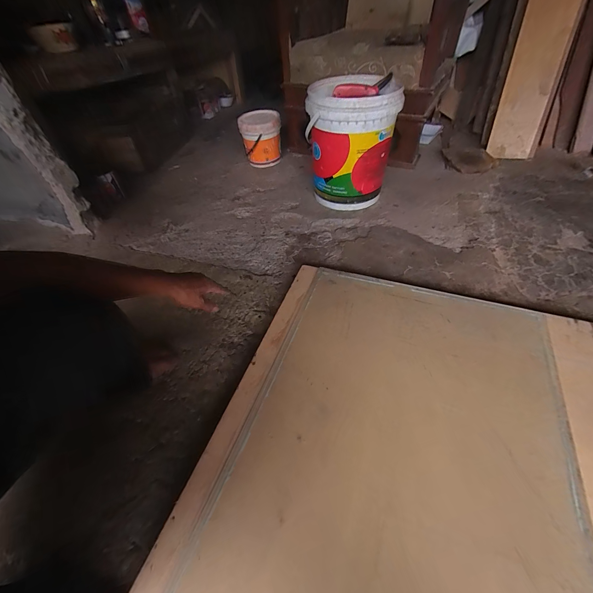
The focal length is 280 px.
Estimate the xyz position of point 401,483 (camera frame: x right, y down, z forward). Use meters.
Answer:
(0.172, 0.306, 0.457)

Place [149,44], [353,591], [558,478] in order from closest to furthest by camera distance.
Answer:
1. [353,591]
2. [558,478]
3. [149,44]

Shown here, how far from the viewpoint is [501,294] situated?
0.747 m

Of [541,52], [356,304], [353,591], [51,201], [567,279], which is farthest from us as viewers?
[541,52]

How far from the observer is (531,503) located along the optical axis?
42.3cm

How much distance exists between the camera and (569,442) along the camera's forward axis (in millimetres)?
477

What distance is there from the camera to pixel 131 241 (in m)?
1.052

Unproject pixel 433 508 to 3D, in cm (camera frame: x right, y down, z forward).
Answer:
(21.2, 32.8, 43.2)

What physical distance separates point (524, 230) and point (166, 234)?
4.119ft

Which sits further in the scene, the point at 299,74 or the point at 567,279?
the point at 299,74

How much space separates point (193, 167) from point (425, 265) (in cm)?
117.1

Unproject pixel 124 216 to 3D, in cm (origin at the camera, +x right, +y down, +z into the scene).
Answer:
(-71.0, -32.9, 115.1)

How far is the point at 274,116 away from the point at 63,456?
4.544 ft

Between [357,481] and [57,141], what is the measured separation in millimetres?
1610

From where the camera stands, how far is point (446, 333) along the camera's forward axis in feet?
2.064

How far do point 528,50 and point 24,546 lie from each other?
209.8cm

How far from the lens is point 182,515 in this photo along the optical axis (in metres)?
0.441

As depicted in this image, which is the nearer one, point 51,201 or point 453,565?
point 453,565

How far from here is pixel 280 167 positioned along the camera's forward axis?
138.6cm

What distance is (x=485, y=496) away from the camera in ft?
1.430

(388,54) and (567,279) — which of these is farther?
(388,54)

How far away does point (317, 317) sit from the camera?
26.90 inches

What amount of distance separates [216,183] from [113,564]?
52.41 inches
